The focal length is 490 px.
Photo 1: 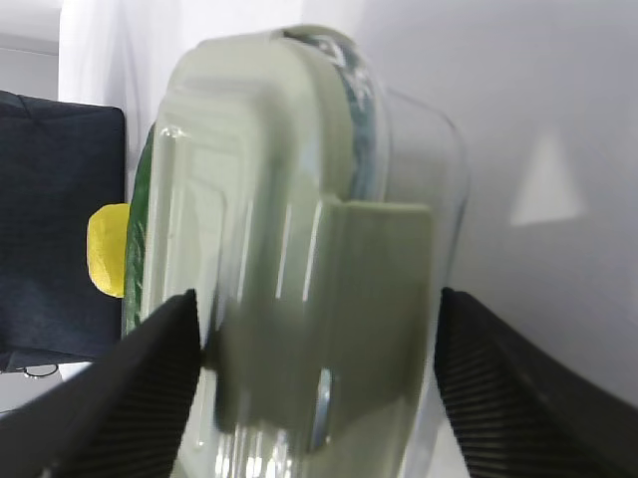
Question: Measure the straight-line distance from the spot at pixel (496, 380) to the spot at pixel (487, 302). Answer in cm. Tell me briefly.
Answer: Around 4.3cm, point to point.

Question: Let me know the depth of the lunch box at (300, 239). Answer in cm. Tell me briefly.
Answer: Around 8.9cm.

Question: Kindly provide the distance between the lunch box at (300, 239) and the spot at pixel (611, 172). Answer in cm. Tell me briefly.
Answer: Estimated: 6.6cm.

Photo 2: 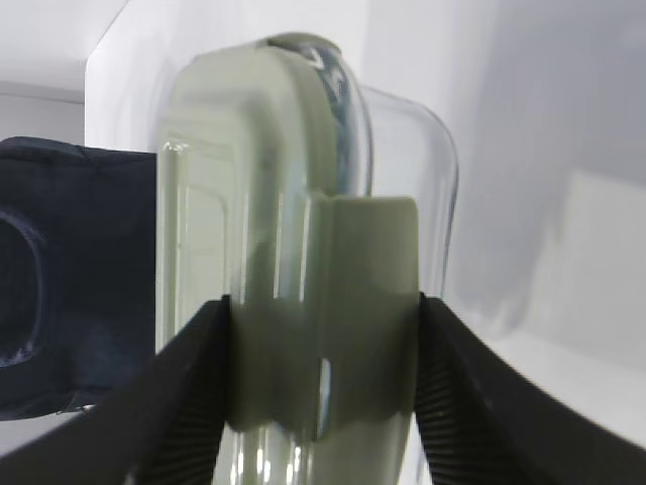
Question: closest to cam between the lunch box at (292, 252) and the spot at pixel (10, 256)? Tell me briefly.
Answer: The lunch box at (292, 252) is closer.

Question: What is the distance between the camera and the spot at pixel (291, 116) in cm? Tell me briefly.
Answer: The spot at pixel (291, 116) sits about 9.6cm away.

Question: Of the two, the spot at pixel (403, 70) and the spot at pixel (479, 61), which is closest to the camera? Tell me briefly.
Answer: I'd say the spot at pixel (479, 61).

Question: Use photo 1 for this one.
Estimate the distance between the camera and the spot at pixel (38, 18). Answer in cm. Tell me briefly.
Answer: Estimated at 94.5cm.

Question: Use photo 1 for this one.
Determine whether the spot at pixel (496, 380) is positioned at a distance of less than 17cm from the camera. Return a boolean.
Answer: True

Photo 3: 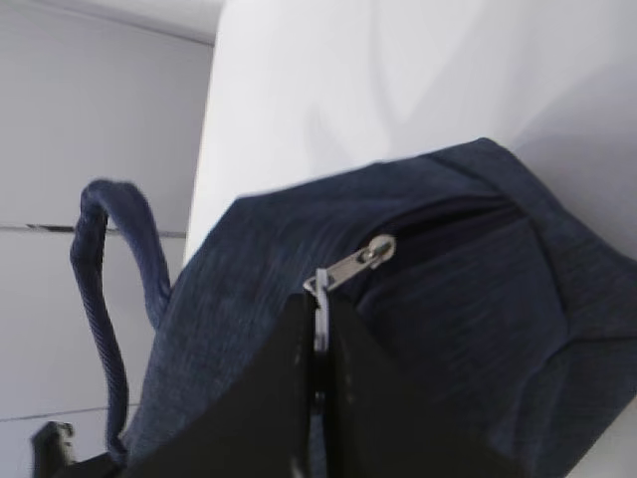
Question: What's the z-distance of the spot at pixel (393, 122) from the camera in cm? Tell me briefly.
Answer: The spot at pixel (393, 122) sits about 38.9cm away.

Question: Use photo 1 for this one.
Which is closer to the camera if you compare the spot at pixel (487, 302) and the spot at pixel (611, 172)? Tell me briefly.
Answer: I'd say the spot at pixel (611, 172).

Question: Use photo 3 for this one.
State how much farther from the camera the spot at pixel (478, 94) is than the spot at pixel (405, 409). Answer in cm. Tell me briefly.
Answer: It's 24.8cm farther away.

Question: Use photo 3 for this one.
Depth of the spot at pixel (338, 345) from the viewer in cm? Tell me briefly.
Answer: Estimated at 9.1cm.

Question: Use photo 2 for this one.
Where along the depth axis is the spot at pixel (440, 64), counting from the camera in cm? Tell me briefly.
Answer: It's about 20.9cm away.

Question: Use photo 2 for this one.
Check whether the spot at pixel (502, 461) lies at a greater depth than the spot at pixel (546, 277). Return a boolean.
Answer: False

